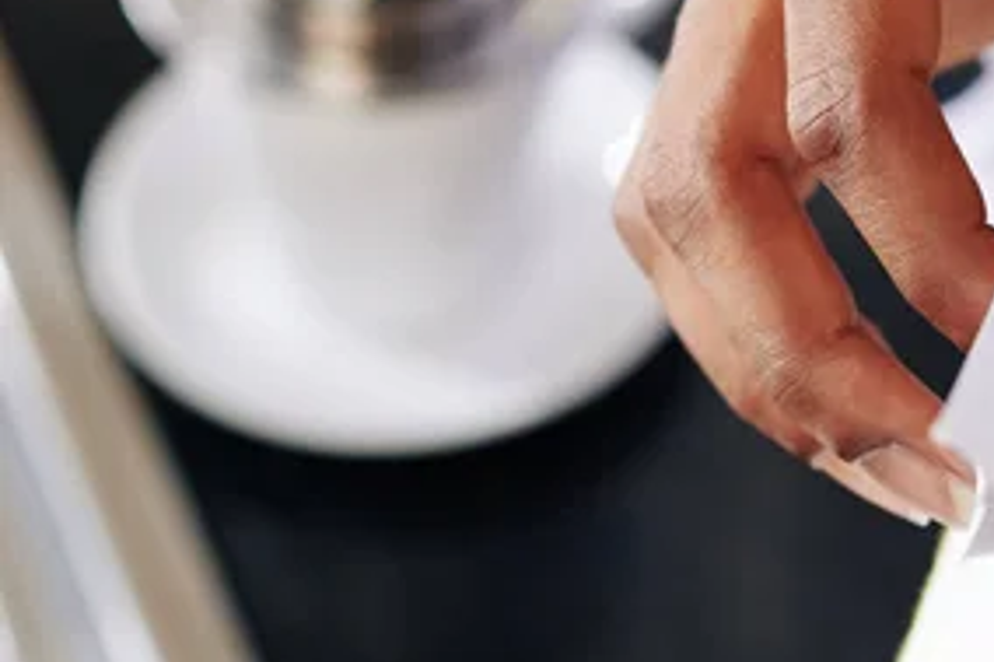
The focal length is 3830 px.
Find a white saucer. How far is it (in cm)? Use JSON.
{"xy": [327, 366], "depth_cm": 93.7}
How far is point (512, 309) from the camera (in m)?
0.944
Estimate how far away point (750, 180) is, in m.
0.670
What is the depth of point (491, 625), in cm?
89.5
